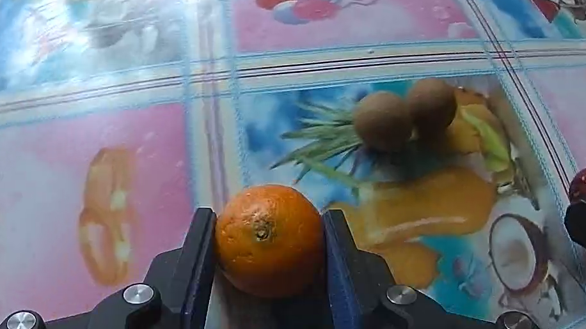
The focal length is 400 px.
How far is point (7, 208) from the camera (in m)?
0.132
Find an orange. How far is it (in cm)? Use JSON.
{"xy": [270, 243], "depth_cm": 10.0}
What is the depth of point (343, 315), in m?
0.082
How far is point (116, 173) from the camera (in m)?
0.142
